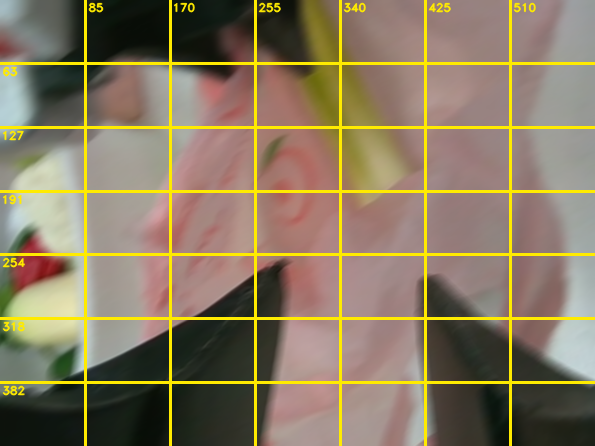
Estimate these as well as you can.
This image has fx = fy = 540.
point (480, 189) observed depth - 35.2 cm
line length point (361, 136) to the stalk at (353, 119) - 1.5 cm
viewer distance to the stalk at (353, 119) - 39.4 cm
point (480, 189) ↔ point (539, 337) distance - 10.5 cm
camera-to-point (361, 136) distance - 38.9 cm
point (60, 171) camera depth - 50.4 cm
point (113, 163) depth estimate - 44.1 cm
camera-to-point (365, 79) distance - 41.4 cm
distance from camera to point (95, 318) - 38.8 cm
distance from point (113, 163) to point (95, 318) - 12.3 cm
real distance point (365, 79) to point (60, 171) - 28.2 cm
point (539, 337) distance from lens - 34.0 cm
